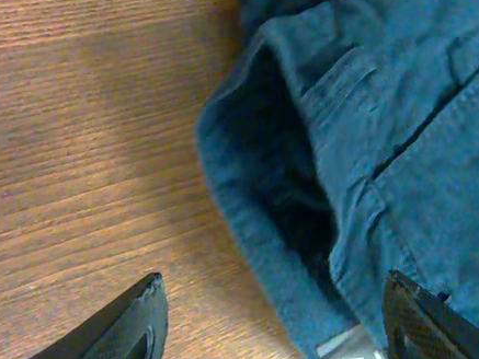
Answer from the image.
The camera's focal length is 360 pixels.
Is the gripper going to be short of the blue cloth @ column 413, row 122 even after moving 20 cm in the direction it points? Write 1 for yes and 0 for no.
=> 0
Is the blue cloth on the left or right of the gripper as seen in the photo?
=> right
